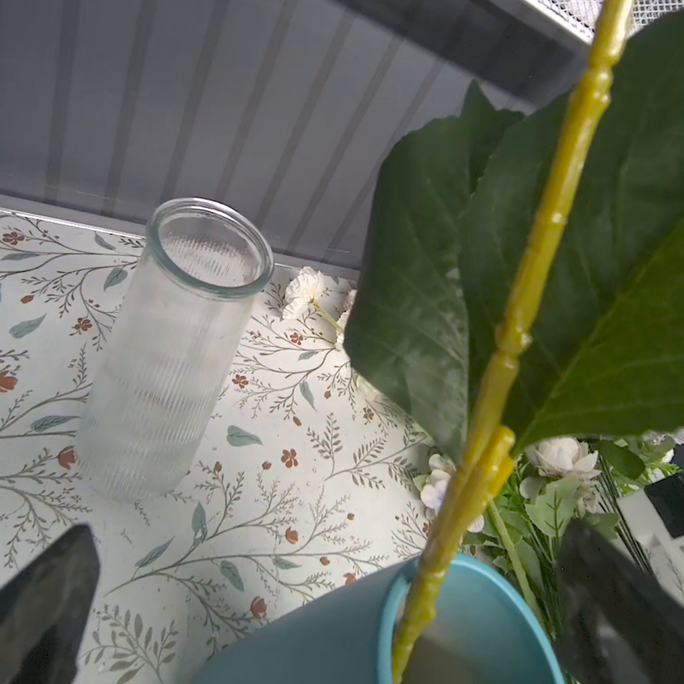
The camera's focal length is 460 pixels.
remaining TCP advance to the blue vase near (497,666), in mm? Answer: Close to 28 millimeters.
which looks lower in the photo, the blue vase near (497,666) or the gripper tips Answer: In the photo, the blue vase near (497,666) appears lower than the gripper tips.
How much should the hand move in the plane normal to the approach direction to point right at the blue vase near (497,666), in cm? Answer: Move the gripper 6.2 centimeters right and 9.9 centimeters down.
